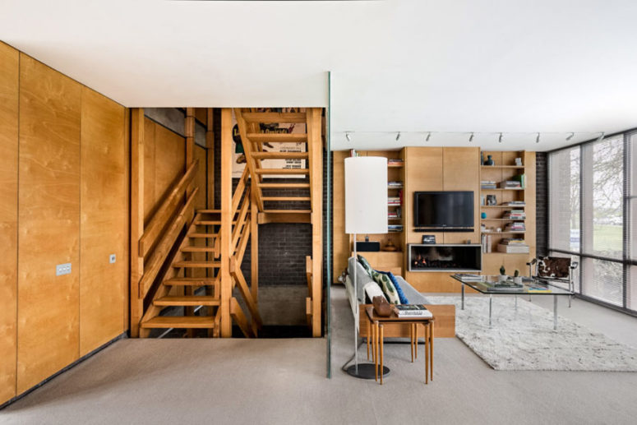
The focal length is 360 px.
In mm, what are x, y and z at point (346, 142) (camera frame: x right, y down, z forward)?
(512, -1280, 6566)

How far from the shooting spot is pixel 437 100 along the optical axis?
4199 mm

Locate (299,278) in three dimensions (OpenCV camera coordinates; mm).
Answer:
(-370, 1287, 7016)

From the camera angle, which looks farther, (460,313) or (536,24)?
(460,313)

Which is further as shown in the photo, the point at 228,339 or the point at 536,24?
the point at 228,339

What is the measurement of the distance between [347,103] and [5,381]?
405 centimetres

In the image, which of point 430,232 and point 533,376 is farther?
point 430,232

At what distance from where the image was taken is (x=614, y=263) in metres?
5.52

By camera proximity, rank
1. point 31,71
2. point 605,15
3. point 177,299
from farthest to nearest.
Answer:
point 177,299, point 31,71, point 605,15

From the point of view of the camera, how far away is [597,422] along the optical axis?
2.52 metres

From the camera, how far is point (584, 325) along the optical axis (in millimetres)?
4684

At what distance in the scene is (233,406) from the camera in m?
2.72

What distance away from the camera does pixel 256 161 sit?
5.38m

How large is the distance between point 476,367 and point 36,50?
463 centimetres

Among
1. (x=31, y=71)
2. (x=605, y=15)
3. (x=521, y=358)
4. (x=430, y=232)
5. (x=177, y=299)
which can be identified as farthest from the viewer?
(x=430, y=232)

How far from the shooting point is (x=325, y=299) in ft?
20.7

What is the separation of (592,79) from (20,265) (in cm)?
529

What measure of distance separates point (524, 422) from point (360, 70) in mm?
3059

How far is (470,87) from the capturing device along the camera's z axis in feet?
12.3

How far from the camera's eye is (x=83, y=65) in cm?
305

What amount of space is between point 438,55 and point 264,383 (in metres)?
3.14

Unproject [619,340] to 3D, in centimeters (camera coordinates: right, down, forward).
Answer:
(346, 147, 412)

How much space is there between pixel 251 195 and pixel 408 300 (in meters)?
2.89
